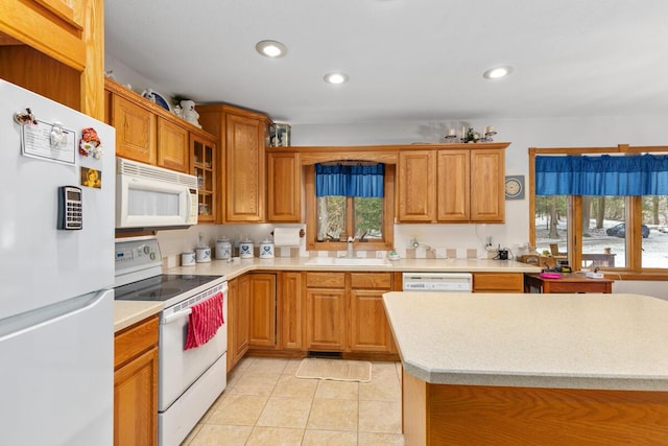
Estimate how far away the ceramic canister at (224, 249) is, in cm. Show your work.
Edge pixels: (223, 238), (223, 260)
True size: about 22.1 cm
Size in the image = 260 - 238 = 22 px
Focal length: about 310 px
Distance = focal length * true size / size in the image = 310 * 22.1 / 22 = 311.4 cm
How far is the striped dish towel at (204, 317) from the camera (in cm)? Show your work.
Edge pixels: (223, 292), (184, 349)
True size: about 42.8 cm
Size in the image = sqrt((223 - 184)^2 + (349 - 292)^2) = 69 px
Distance = focal length * true size / size in the image = 310 * 42.8 / 69 = 192.3 cm
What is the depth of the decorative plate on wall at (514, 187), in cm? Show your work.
Edge pixels: (514, 175), (514, 199)
True size: about 27.1 cm
Size in the image = 199 - 175 = 24 px
Distance = focal length * true size / size in the image = 310 * 27.1 / 24 = 350.0 cm
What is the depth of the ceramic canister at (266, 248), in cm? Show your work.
Edge pixels: (267, 239), (267, 258)
True size: about 21.1 cm
Size in the image = 258 - 239 = 19 px
Distance = focal length * true size / size in the image = 310 * 21.1 / 19 = 344.3 cm
